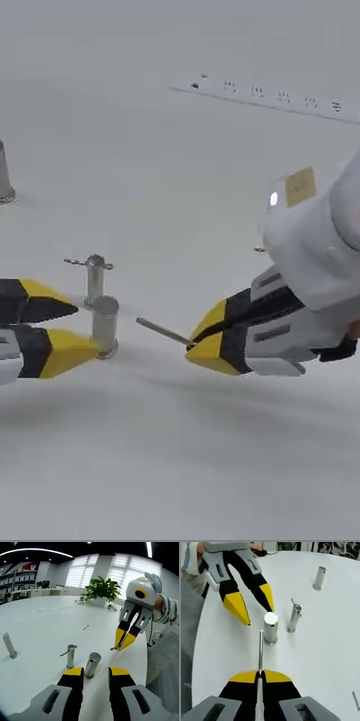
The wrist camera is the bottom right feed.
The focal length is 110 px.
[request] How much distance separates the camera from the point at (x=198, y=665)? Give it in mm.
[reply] 170 mm
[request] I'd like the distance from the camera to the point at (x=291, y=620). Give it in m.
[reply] 0.182 m
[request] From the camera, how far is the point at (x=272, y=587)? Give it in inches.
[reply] 10.9 in
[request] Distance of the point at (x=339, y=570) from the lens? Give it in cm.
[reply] 35.2 cm
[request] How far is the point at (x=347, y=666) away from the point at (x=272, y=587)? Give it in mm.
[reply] 255 mm
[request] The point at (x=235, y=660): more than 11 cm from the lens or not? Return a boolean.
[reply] True
